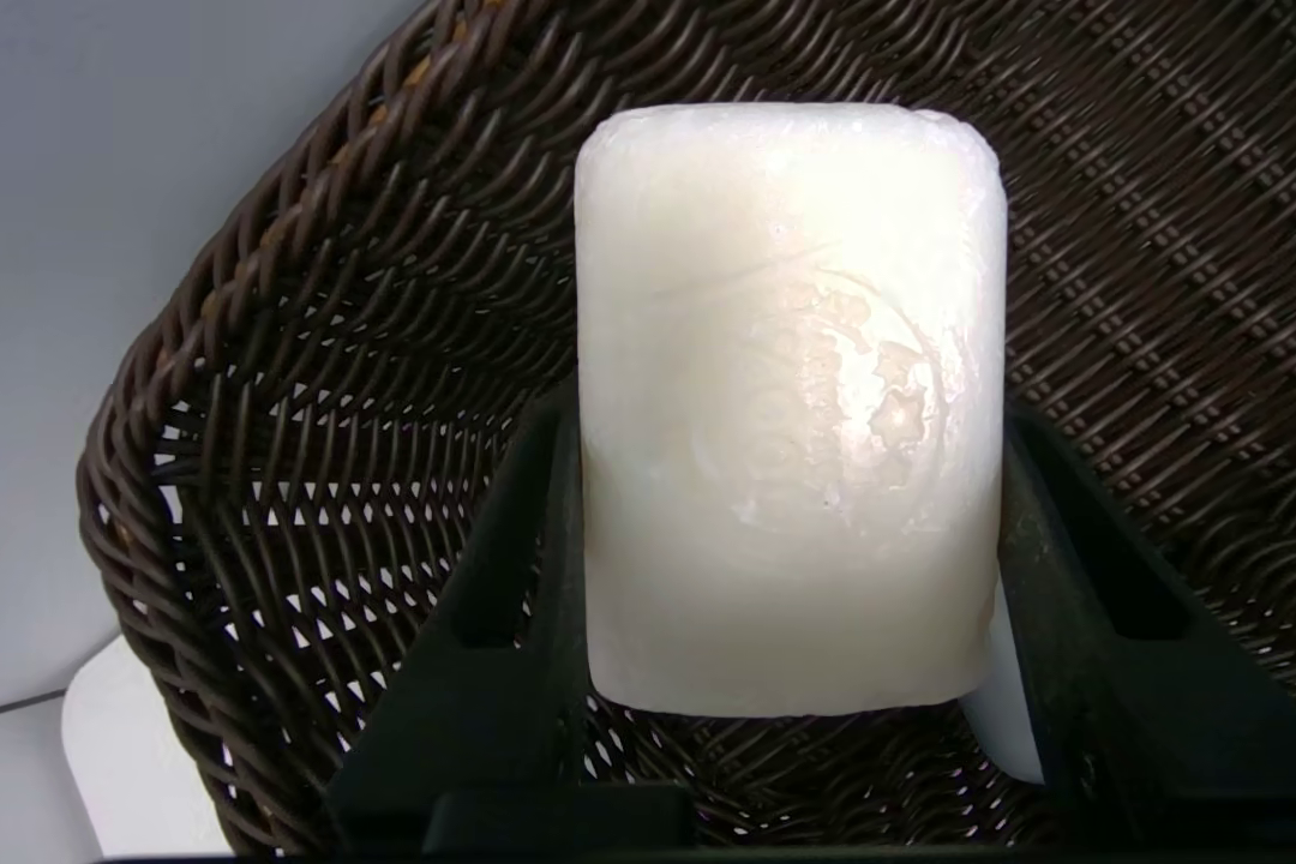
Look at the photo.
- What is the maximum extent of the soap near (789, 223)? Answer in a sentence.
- Tip to tip, the soap near (789, 223) measures about 88 millimetres.
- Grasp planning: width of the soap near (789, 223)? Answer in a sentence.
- A gripper closing on the soap near (789, 223) needs an opening of about 62 millimetres.
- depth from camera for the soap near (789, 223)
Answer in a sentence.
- In camera coordinates, the soap near (789, 223) has a depth of 107 millimetres.
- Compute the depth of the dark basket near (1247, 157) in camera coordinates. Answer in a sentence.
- In this image, the depth of the dark basket near (1247, 157) is roughly 171 millimetres.
